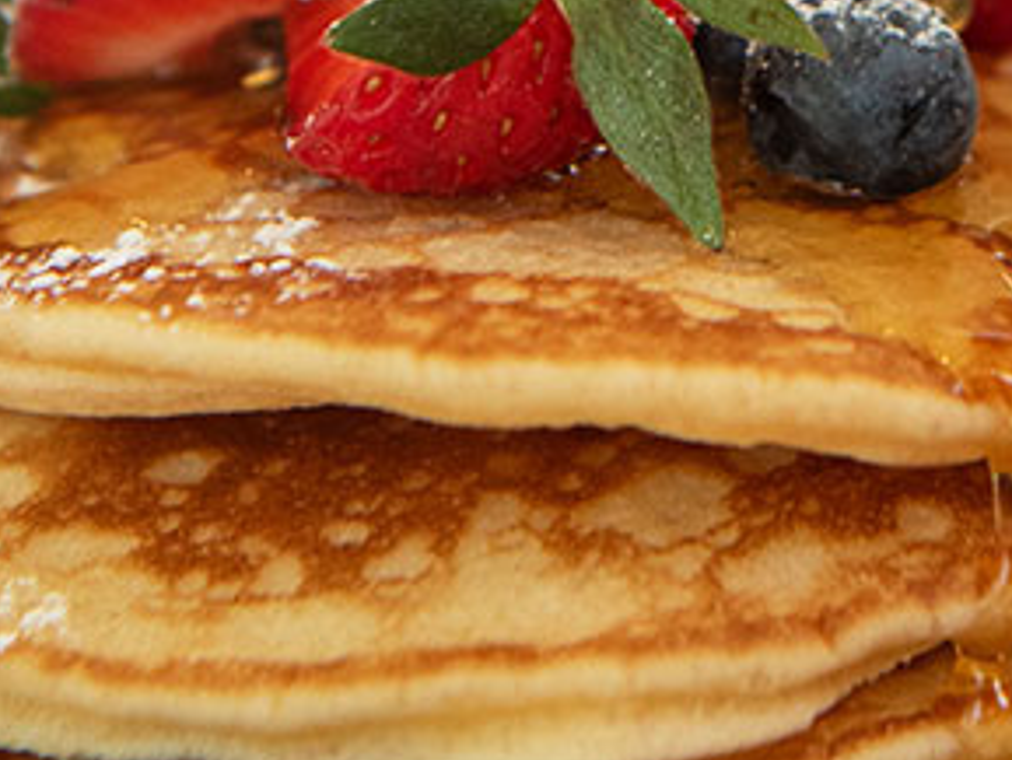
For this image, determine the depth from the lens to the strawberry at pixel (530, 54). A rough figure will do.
0.26 m
